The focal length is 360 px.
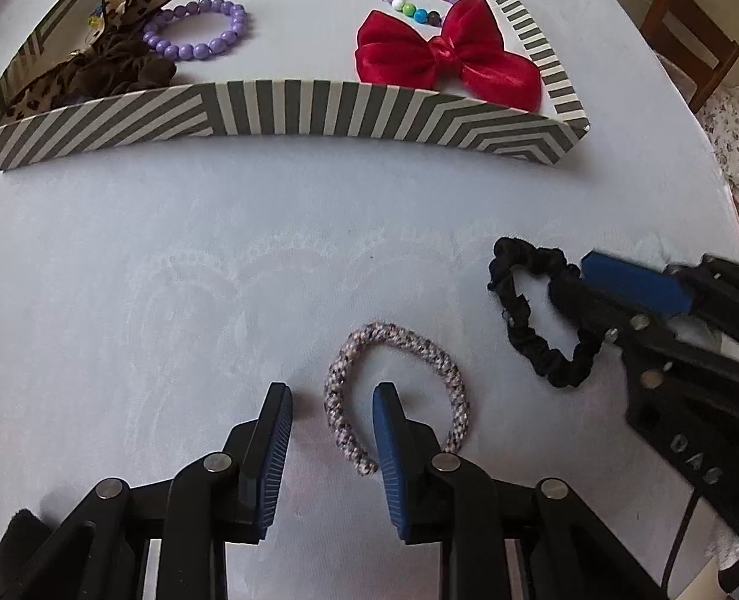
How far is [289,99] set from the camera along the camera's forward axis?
0.410 ft

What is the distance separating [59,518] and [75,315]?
0.302 ft

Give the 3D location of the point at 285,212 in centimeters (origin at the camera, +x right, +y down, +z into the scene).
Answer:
(-3.4, -3.5, 14.1)

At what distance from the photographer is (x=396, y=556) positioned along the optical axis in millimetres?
118

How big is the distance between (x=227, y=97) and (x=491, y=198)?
125 millimetres

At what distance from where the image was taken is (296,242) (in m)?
0.139

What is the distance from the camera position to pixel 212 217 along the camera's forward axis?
0.135m

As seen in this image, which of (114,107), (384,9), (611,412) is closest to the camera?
(114,107)

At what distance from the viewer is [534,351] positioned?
5.47 inches

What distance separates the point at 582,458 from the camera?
14.3cm

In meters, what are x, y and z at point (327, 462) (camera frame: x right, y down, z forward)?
(-0.014, 0.059, 0.122)

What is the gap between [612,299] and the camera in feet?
0.377

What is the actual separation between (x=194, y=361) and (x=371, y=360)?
2.59 inches

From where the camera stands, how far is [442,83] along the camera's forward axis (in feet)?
0.568

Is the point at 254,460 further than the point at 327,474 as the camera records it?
No

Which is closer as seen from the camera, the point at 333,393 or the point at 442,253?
the point at 333,393

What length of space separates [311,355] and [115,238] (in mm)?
97

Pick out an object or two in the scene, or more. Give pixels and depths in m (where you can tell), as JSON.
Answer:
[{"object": "purple bead bracelet", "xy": [197, 28]}, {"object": "red bow", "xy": [445, 55], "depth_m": 0.159}, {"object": "black scrunchie", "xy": [539, 318], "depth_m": 0.153}, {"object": "speckled pink-and-grey rope bracelet", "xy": [395, 386]}, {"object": "striped tray", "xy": [274, 118], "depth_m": 0.135}, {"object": "leopard-print bow", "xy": [109, 41], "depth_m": 0.127}]
